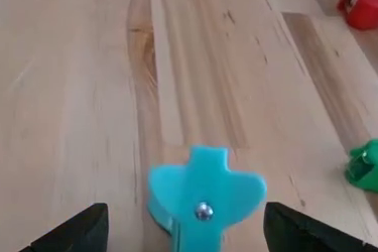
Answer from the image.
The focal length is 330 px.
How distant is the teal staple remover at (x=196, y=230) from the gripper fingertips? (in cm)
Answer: 1.8 cm
